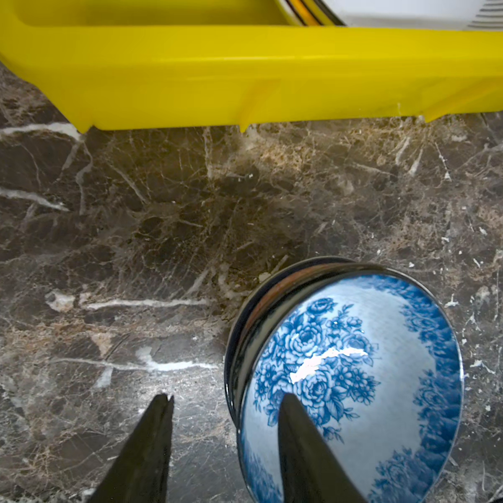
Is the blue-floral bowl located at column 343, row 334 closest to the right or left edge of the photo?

right

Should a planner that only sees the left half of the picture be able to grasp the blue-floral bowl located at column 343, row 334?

no

